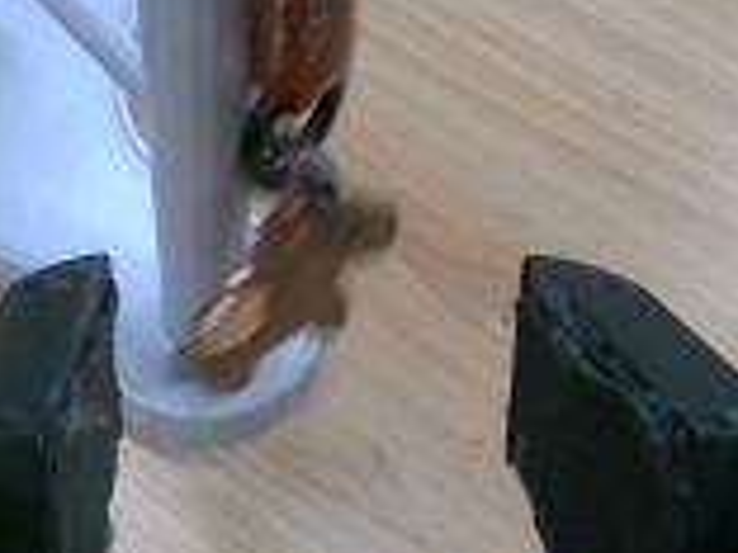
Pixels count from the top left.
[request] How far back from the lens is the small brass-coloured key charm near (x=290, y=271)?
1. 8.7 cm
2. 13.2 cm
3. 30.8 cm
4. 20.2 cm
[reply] 4. 20.2 cm
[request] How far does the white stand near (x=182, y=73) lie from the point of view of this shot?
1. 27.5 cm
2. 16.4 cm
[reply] 2. 16.4 cm
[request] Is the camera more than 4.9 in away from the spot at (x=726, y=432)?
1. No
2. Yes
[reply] 1. No
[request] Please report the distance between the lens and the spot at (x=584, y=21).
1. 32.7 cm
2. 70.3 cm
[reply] 1. 32.7 cm
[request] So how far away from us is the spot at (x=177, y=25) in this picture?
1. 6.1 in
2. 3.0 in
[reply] 1. 6.1 in
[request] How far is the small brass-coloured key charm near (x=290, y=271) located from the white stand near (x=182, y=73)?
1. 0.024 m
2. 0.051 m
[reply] 2. 0.051 m
